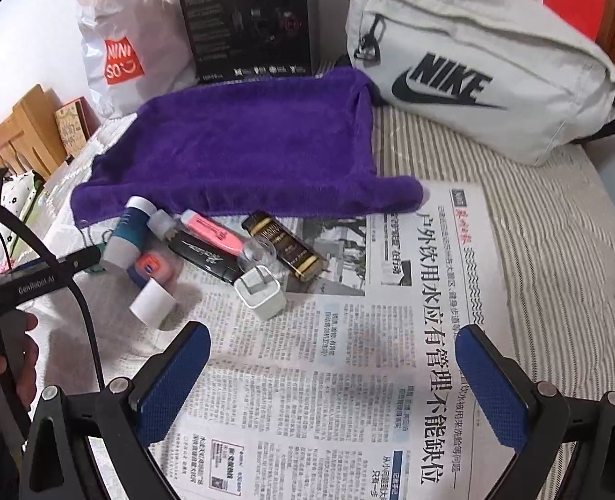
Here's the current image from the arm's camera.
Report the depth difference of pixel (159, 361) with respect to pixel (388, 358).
Approximately -0.101 m.
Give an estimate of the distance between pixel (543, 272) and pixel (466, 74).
Approximately 0.224 m.
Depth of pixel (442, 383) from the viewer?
Approximately 0.165 m.
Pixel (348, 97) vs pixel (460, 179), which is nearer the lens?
Pixel (460, 179).
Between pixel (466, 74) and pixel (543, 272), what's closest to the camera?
Pixel (543, 272).
